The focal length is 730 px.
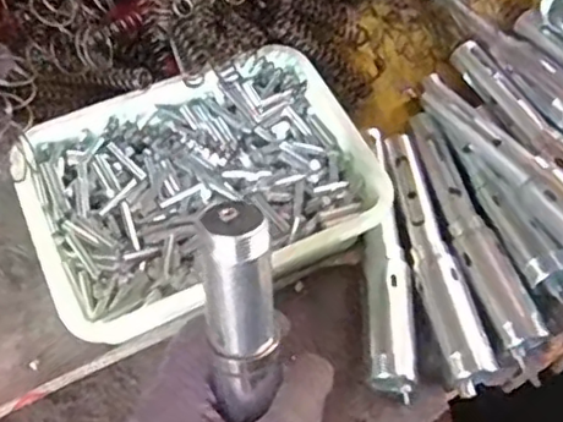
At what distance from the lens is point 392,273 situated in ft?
1.233

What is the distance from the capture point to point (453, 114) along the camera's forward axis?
416 millimetres

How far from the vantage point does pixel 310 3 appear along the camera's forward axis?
43.1 centimetres

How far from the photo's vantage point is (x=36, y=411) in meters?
0.347

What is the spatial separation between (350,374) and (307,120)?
13.8 cm

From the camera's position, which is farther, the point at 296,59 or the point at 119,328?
the point at 296,59

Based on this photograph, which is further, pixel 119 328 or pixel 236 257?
pixel 119 328

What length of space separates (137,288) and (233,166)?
0.087m

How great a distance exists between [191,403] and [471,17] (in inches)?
12.02

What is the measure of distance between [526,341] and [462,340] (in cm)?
3.1

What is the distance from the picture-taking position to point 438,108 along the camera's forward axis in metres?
0.420

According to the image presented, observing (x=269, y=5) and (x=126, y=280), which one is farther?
(x=269, y=5)

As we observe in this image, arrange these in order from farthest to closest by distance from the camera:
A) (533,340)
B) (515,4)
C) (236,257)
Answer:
(515,4)
(533,340)
(236,257)

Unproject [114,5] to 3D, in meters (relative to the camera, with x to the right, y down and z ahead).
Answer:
(-0.097, -0.120, 0.410)

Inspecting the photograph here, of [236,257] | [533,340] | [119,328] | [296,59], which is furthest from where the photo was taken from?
[296,59]

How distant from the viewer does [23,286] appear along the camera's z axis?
0.377 metres

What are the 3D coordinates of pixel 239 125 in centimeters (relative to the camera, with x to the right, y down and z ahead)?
(-2.4, -4.8, 40.5)

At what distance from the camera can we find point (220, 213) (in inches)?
10.07

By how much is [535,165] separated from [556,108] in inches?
1.66

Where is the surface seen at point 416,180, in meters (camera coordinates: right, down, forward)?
(0.074, -0.017, 0.407)

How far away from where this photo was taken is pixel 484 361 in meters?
0.362

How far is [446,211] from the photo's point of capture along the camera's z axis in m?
0.405

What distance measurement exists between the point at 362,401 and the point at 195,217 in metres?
0.125
